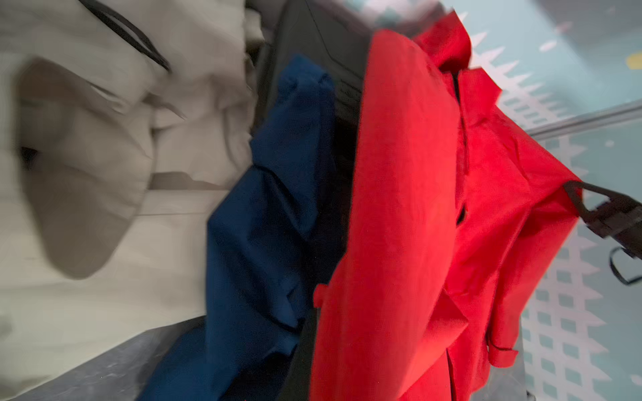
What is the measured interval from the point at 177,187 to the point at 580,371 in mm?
1008

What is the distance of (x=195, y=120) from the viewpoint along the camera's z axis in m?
0.255

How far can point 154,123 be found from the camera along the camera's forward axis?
9.08 inches

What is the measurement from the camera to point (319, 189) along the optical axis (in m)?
0.228

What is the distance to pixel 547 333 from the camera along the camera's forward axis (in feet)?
2.124

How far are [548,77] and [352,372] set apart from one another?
0.661 metres

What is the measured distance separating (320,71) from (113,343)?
0.312 m

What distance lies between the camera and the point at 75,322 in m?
0.177

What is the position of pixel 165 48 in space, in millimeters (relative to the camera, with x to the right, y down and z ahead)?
(-155, -133, 219)

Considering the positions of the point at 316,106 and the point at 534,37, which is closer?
the point at 316,106

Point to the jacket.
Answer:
(399, 208)

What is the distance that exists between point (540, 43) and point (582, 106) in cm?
33.8

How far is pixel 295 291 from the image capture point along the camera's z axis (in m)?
0.238

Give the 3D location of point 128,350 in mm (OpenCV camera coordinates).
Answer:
(-194, 145, 222)

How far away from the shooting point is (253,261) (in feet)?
0.710

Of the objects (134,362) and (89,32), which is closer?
(89,32)

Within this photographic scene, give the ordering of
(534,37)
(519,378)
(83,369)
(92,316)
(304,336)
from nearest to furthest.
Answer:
(304,336), (92,316), (83,369), (534,37), (519,378)

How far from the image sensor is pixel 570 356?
23.85 inches
